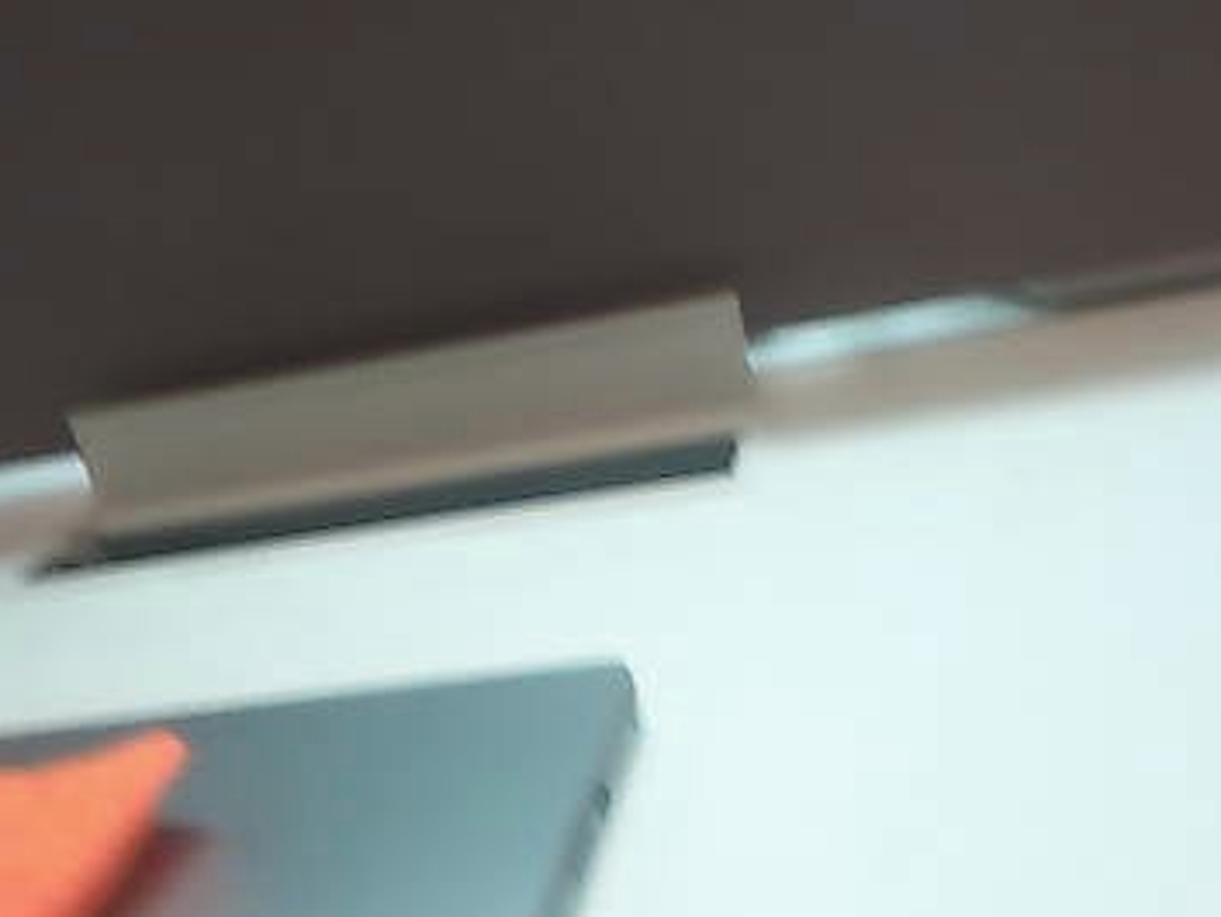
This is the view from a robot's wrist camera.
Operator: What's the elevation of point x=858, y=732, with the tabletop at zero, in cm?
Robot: 0.0 cm
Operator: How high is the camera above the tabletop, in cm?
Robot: 24.5 cm
